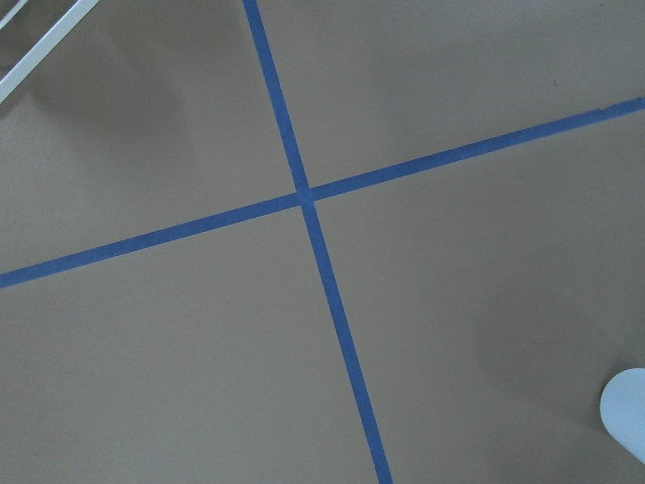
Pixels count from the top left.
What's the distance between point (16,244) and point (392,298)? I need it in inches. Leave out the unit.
10.8
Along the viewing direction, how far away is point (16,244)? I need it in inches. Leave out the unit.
13.3
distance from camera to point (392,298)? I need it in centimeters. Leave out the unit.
34.5
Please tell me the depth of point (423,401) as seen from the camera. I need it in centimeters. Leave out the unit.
34.4
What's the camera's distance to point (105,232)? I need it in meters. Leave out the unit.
0.340
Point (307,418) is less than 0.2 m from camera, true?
no
